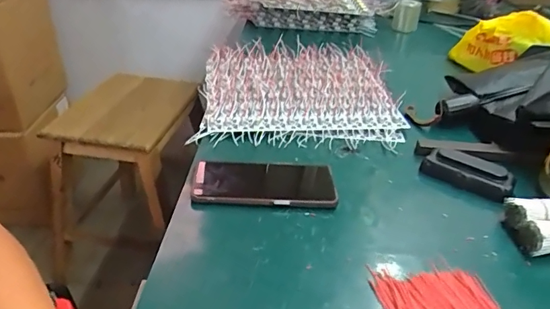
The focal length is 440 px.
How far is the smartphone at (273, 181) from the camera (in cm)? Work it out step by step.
Edges: (191, 182), (336, 189)
Actual size across the view ≈ 16.8 cm
Size in the image = √((336 − 191)² + (189 − 182)²) = 145 px
Depth = focal length × actual size / size in the image = 440 × 16.8 / 145 = 51.0 cm
